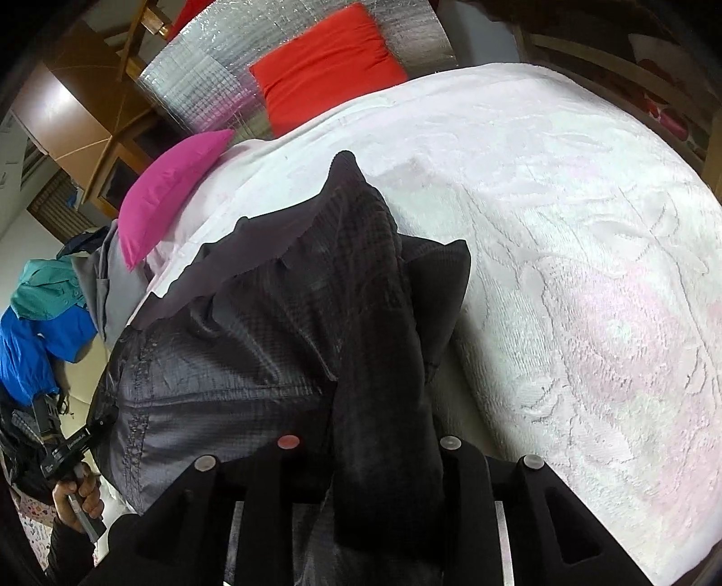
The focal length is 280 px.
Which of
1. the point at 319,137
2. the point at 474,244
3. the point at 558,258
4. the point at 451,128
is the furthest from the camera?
the point at 319,137

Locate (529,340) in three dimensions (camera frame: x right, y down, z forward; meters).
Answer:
(0.084, 0.012, 0.123)

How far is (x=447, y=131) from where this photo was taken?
0.810 ft

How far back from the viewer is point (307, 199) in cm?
29.9

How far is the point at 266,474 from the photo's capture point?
6.7cm

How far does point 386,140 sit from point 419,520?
1.166ft

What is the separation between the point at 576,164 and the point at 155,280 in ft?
2.868

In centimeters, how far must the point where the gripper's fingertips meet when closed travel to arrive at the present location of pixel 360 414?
4.5

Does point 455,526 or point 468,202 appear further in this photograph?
point 468,202

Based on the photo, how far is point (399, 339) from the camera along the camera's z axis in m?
0.102

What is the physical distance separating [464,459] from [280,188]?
0.408 metres

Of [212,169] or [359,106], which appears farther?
[212,169]

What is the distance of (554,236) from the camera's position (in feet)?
0.450

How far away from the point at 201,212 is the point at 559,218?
0.647 m

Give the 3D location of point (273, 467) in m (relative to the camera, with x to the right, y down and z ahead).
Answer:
(-0.027, 0.045, 0.071)

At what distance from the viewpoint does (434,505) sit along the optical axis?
0.207 ft

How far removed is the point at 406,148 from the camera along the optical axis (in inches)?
10.26

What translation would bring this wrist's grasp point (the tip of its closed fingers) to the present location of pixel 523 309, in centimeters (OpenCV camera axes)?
(8.4, -4.1, 0.3)

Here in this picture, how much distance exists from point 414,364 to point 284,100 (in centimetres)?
81.4

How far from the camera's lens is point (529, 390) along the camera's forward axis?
11.2 cm

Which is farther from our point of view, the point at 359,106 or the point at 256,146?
the point at 256,146

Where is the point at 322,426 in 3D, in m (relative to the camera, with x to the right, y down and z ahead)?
(-0.015, 0.038, 0.092)

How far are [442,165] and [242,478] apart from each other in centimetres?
26.6

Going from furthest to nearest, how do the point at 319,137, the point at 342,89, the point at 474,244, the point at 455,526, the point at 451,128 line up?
1. the point at 342,89
2. the point at 319,137
3. the point at 451,128
4. the point at 474,244
5. the point at 455,526

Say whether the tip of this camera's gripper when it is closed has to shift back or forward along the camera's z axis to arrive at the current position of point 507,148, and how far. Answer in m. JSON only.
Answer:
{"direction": "forward", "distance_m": 0.065}

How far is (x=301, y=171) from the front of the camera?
359mm

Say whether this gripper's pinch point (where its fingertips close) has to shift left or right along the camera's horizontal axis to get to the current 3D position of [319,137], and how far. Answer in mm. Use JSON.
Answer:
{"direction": "left", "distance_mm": 81}
